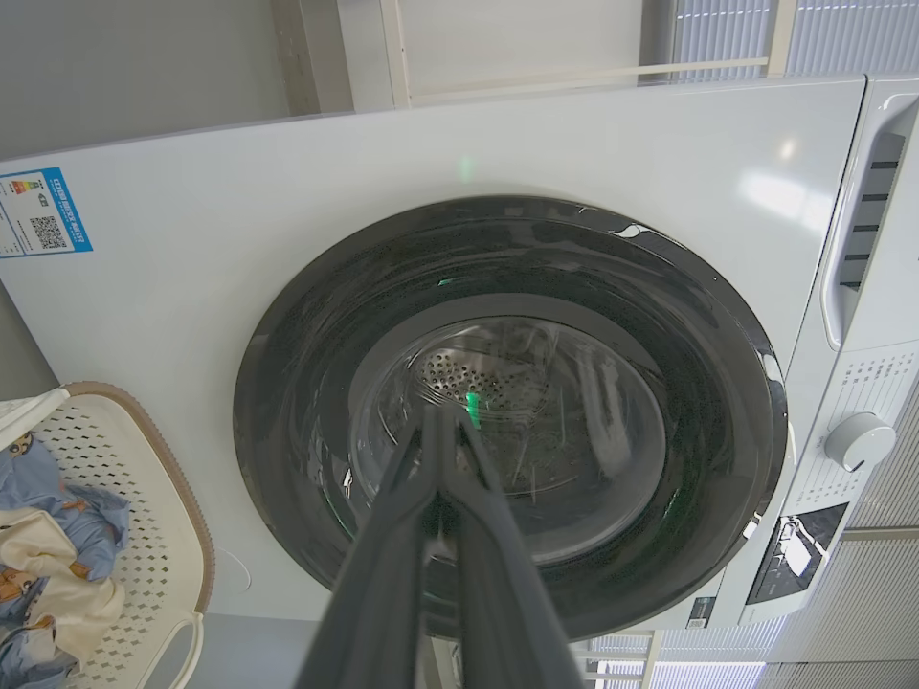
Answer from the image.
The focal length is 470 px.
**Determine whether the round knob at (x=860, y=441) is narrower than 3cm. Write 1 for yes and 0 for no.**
0

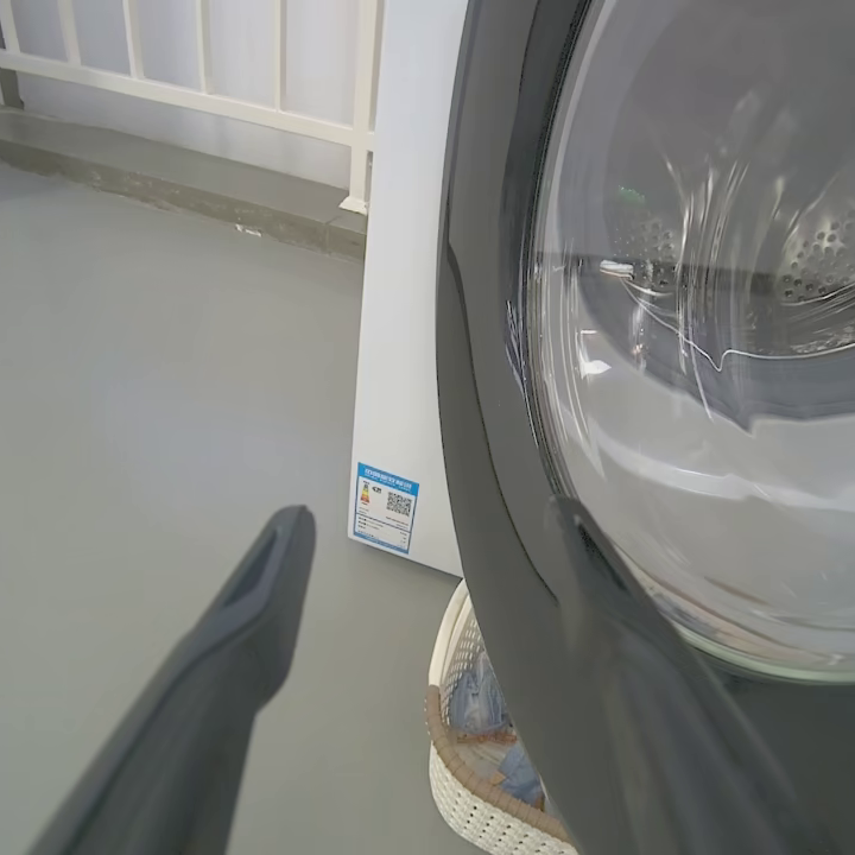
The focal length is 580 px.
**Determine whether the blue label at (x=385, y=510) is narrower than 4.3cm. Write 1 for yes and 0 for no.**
0

